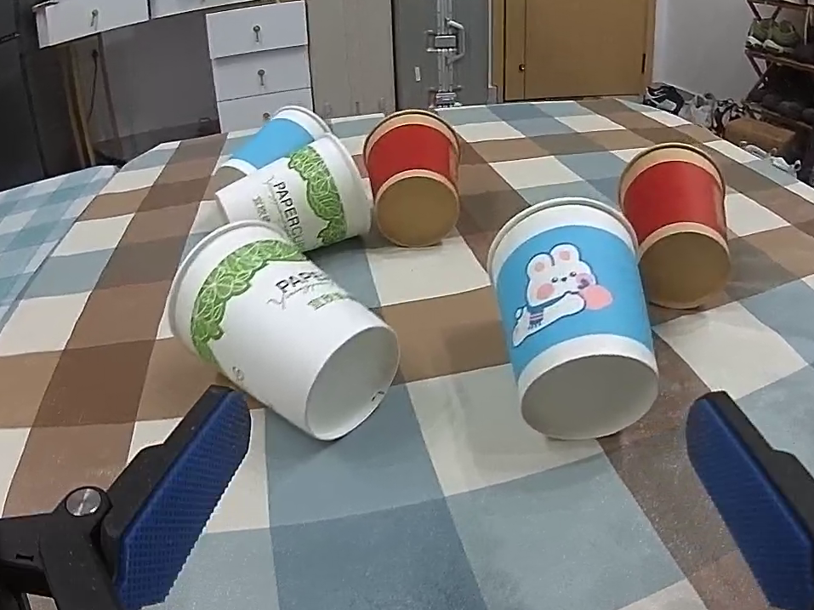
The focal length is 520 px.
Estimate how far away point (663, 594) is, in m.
0.134
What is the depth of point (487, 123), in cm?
59.5
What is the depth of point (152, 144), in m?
1.847
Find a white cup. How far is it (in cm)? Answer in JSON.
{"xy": [297, 203], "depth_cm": 29.6}
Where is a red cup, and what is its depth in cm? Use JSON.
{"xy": [680, 236], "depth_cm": 25.1}
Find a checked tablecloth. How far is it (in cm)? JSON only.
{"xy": [480, 555], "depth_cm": 15.3}
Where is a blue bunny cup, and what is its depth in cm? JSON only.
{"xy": [569, 318], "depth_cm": 18.3}
